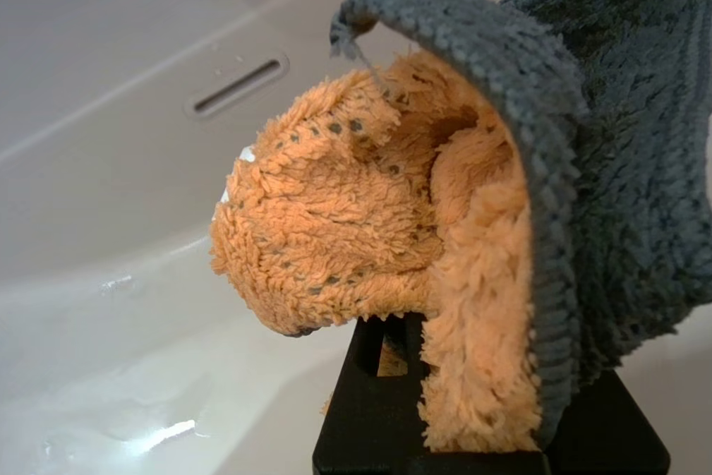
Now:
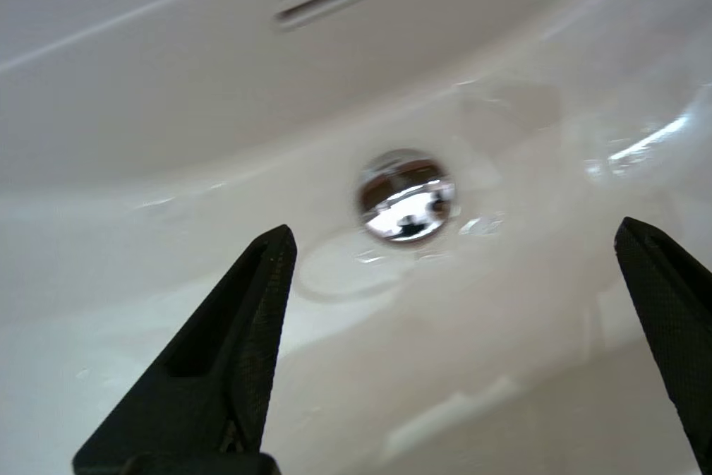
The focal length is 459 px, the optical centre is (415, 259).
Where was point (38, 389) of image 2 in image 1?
[25, 465]
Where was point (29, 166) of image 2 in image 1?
[18, 258]
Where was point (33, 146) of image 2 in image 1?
[19, 241]
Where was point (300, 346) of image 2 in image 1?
[265, 410]
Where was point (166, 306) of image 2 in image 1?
[142, 378]
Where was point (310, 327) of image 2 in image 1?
[273, 392]
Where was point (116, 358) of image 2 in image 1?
[98, 430]
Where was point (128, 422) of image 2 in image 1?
on the gripper
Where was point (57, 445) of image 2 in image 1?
out of view
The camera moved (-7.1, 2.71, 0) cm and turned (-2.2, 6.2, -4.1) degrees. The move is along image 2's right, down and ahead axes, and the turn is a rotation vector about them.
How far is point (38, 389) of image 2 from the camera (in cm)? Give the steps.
In image 1: (25, 465)
Lens distortion: small
Without the rotation = (25, 465) rotated by (2.2, -6.2, 4.1) degrees = (-77, 433)
Parallax in x = -77 − 38 = -115 px
Pixels from centre = -77 − 415 = -492 px
Depth = (focal length × move right − pixels from centre × move ahead) ÷ parallax = (459 × (-7.1) − (-492) × 0) ÷ (-115) = (-3258.9 − 0) ÷ (-115) = -3258.9 ÷ (-115) = 28.3 cm
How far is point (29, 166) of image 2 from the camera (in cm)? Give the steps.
In image 1: (18, 258)
Lens distortion: too large to triangulate
Depth ≈ 30.0 cm
